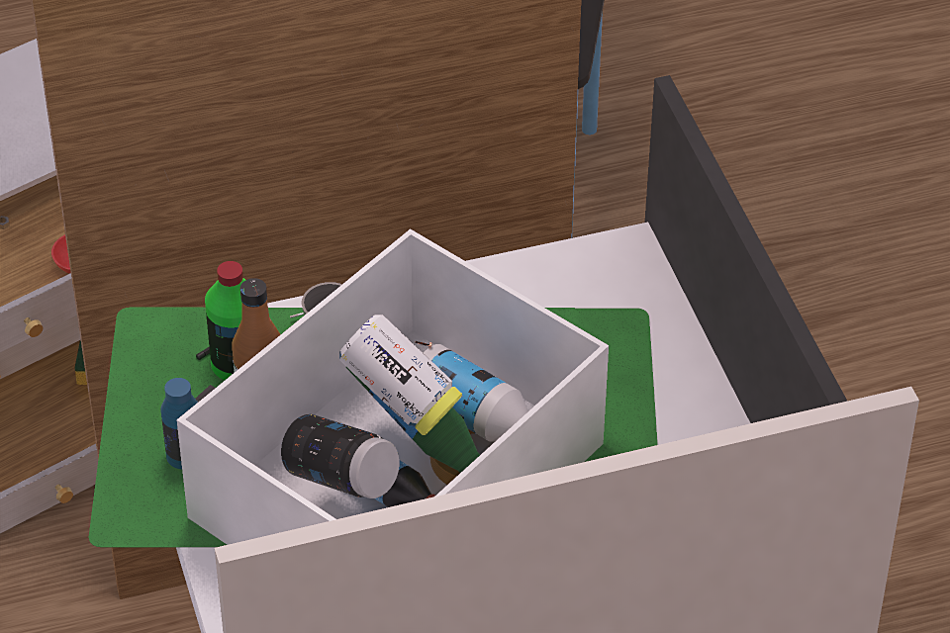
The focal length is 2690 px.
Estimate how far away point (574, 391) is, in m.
3.074
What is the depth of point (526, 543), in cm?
270.3
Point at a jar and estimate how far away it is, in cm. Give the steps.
Location: (339, 456)
Opposite edges: (284, 438), (396, 475)
Size in pixels = √((396 − 284)² + (475 − 438)²) = 118 px
Real size ≈ 13.7 cm
Depth = focal length × real size / size in pixels = 2690 × 13.7 / 118 = 312.3 cm
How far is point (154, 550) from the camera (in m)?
4.163
